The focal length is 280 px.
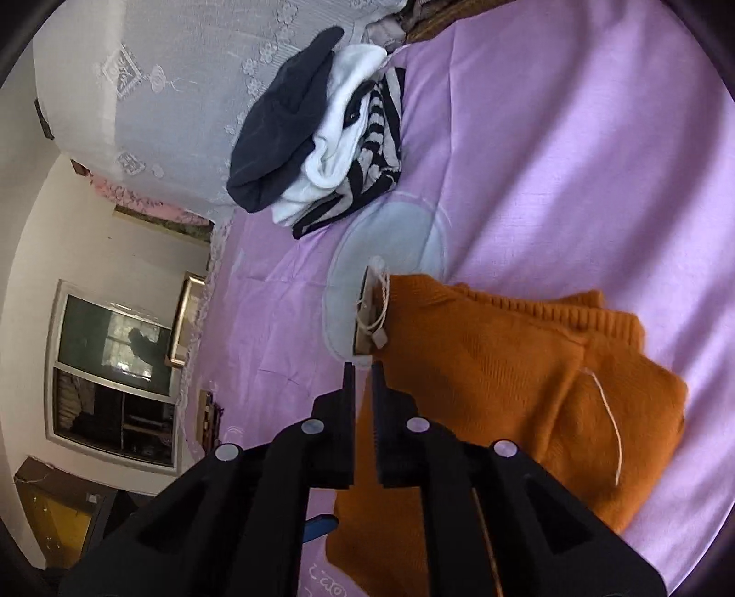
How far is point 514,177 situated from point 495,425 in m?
0.137

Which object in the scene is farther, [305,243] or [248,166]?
[305,243]

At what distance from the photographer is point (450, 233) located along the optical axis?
0.587 ft

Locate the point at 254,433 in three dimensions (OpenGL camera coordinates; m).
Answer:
(-0.155, -0.189, -0.348)

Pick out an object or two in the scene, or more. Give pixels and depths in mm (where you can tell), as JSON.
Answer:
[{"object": "white lace cover", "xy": [184, 69]}, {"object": "paper tag", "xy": [370, 317], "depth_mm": 148}]

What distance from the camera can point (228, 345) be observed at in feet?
1.801

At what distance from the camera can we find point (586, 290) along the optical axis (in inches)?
3.99

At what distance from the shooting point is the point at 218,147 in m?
0.641

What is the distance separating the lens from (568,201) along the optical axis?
11.3 cm

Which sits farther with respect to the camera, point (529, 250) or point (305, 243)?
point (305, 243)

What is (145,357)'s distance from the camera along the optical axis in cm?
144.3

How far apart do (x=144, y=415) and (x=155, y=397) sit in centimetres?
20.3

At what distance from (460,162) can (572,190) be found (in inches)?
3.64

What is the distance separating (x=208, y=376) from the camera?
67.2 cm

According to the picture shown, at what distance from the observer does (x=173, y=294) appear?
148.1 cm

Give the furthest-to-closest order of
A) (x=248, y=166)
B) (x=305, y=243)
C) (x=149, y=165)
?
(x=149, y=165) → (x=305, y=243) → (x=248, y=166)

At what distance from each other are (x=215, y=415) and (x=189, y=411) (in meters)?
0.502

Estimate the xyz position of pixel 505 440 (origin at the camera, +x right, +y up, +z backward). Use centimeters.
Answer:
(4.2, -4.2, -6.9)
